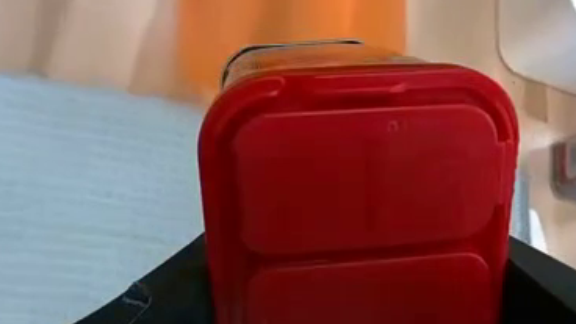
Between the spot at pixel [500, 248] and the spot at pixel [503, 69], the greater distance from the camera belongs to the spot at pixel [503, 69].
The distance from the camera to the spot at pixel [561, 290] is 2.8 inches.
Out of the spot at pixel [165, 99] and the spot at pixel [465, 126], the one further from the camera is the spot at pixel [165, 99].
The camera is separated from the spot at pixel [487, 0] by 16.2 inches.
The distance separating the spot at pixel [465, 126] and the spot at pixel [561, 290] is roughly 1.1 inches.
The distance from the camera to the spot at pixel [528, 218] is 13.6 inches.
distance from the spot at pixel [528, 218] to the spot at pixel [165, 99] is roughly 9.9 inches
